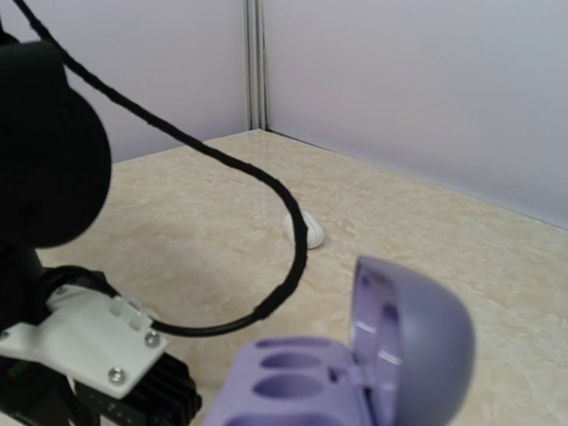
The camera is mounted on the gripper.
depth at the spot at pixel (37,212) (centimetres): 13.9
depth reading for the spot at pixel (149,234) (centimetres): 54.5
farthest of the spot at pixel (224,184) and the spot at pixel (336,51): spot at pixel (336,51)
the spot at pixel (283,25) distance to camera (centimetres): 89.9
